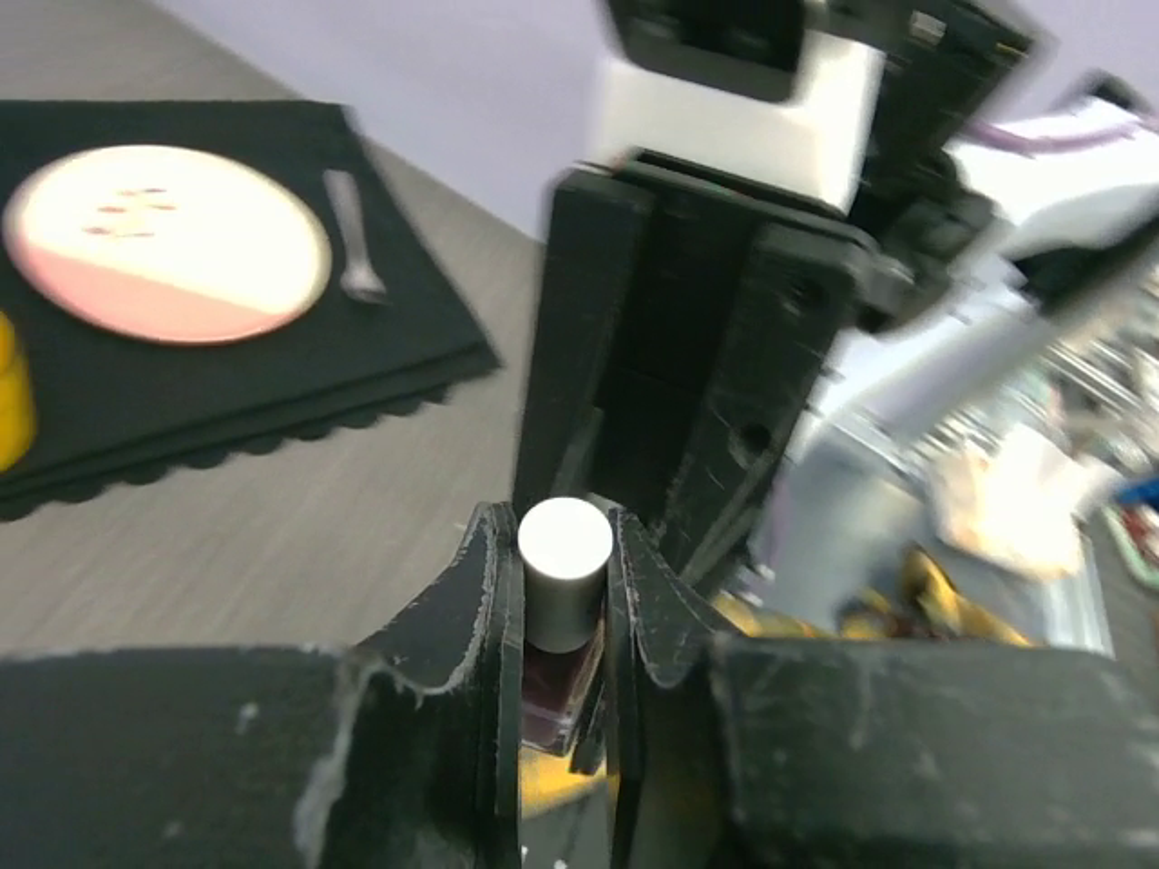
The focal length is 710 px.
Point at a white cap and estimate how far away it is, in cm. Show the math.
Location: (565, 533)
Endpoints: (565, 498), (565, 652)
Span in pixels = 652 - 498 = 154 px
Physical span ≈ 2.7 cm
Distance = focal length · physical span / span in pixels = 710 · 2.7 / 154 = 12.4 cm
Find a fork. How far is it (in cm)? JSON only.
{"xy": [359, 281], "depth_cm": 60.9}
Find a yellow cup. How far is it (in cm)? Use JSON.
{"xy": [19, 417], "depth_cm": 40.3}
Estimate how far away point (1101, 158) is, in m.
0.345
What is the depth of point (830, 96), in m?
0.146
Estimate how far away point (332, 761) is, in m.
0.030
